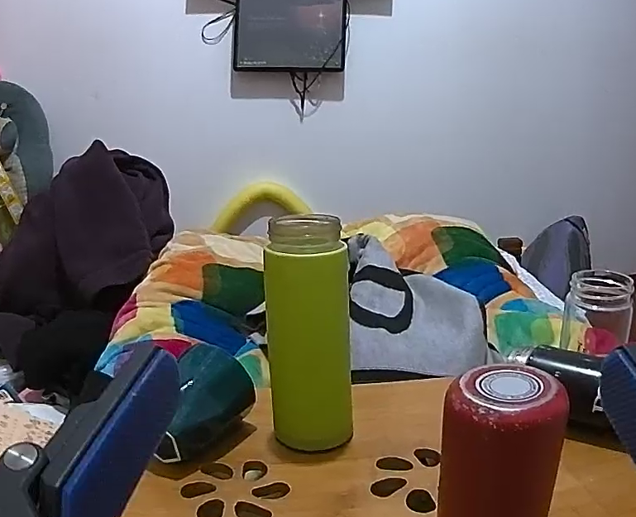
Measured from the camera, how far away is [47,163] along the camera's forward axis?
5.520 feet

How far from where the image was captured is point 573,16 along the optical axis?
5.727ft

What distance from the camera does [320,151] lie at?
73.29 inches

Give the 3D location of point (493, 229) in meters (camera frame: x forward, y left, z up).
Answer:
(2.007, -0.719, 0.113)

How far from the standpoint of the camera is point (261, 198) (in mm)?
1885

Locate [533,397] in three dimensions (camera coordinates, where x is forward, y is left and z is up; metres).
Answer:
(0.208, -0.094, -0.065)

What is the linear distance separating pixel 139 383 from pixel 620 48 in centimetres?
235.8

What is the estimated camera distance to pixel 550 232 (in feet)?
6.12

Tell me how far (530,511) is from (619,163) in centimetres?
220.9

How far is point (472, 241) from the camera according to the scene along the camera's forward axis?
1.07 metres

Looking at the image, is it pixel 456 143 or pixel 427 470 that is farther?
pixel 456 143

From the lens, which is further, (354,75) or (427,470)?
(354,75)

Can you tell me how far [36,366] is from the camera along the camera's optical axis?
2.518 ft

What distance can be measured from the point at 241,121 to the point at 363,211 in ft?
1.89

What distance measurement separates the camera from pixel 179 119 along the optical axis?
1.79m

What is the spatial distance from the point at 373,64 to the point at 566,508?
68.13 inches

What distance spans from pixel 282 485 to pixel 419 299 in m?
0.46

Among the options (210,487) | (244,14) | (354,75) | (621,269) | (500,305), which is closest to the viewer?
(210,487)

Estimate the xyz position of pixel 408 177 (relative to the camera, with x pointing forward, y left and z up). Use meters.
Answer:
(1.914, -0.344, 0.310)

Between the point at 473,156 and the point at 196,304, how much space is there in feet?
4.59

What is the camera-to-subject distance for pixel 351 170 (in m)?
1.89

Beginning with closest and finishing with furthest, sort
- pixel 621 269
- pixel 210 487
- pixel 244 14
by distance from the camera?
pixel 210 487 < pixel 244 14 < pixel 621 269

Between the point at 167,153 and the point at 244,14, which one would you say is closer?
the point at 244,14
